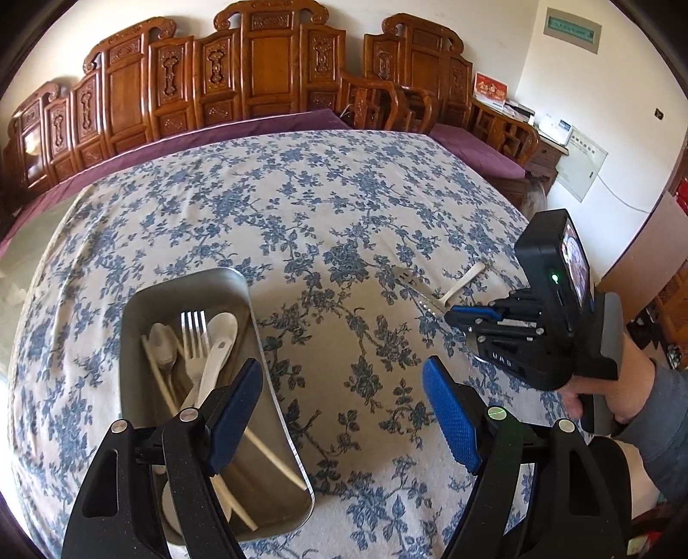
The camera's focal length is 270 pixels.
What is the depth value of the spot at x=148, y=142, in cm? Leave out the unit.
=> 82.8
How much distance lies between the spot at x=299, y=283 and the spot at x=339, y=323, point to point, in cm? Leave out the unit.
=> 6.3
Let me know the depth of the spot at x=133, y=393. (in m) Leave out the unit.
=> 0.149
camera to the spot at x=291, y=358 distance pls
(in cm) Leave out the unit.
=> 22.8
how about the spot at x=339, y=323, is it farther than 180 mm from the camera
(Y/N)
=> Y.
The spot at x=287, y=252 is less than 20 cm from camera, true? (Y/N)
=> N.
